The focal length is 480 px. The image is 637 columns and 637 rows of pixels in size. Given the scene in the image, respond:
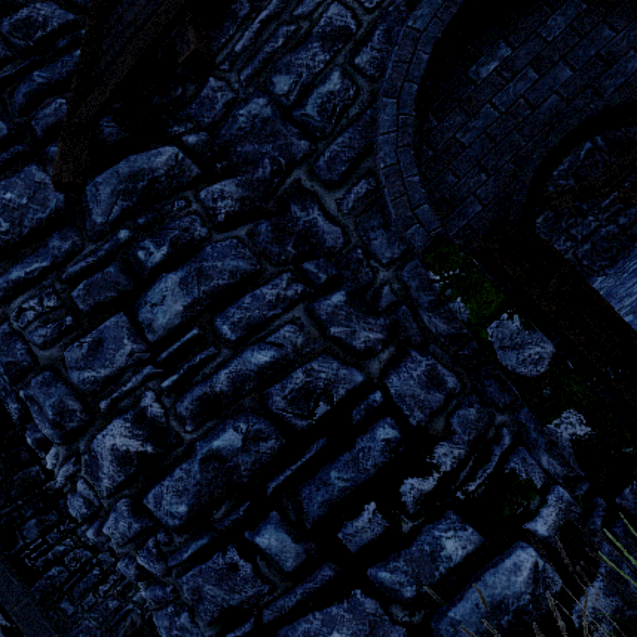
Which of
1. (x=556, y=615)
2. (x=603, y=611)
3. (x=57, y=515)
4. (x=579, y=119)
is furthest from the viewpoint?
(x=57, y=515)

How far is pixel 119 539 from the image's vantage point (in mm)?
3816

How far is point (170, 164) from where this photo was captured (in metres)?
4.01

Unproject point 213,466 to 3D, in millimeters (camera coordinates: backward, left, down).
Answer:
(-3492, 737, 1034)

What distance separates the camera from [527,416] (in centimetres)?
380

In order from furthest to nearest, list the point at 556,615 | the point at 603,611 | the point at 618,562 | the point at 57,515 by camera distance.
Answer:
the point at 57,515, the point at 618,562, the point at 603,611, the point at 556,615

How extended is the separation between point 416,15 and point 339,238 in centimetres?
187

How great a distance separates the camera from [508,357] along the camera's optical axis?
3.69 m

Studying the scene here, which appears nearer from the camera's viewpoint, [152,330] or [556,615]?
[556,615]

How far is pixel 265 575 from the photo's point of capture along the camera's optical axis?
135 inches

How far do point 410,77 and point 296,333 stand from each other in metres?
2.23

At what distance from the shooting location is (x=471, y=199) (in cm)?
469

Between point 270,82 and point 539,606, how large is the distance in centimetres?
447

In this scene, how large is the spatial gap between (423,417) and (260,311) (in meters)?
1.49

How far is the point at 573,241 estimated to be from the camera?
10.7 metres

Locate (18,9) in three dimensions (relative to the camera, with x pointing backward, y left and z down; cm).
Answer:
(-432, 276, -286)

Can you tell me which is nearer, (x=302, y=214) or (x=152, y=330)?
(x=152, y=330)

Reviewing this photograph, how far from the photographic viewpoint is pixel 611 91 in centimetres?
419

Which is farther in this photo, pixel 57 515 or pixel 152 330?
pixel 57 515

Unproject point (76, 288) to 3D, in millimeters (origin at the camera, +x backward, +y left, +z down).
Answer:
(-3786, 1875, -249)

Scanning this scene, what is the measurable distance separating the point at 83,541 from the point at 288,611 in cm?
1083

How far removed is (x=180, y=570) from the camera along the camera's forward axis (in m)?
3.74

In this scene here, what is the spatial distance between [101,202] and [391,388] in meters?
2.75
